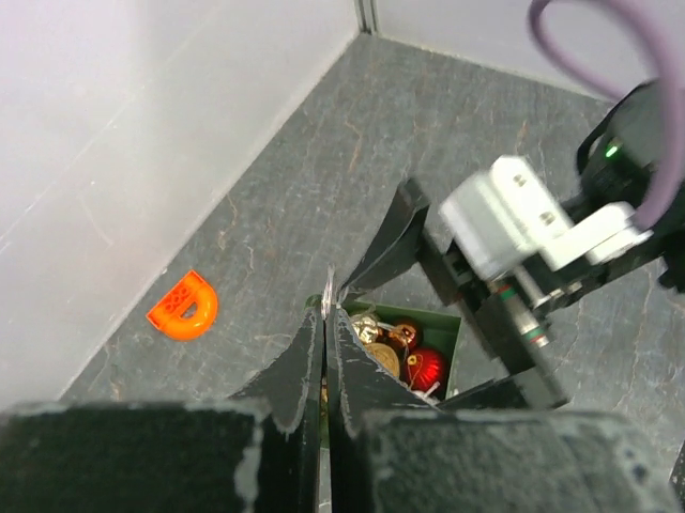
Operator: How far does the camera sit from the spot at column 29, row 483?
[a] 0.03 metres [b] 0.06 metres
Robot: [a]
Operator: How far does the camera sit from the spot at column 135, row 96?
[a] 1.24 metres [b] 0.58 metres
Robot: [b]
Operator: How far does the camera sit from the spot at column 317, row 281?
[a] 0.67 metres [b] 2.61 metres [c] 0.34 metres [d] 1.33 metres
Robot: [a]
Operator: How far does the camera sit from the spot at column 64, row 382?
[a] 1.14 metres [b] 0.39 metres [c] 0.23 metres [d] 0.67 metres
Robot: [d]
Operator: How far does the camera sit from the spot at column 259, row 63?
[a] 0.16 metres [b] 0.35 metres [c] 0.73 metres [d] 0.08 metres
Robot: [c]
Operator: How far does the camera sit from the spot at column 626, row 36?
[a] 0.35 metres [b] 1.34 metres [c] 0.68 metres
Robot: [c]
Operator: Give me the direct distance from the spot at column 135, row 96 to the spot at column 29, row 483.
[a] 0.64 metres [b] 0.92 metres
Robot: [a]
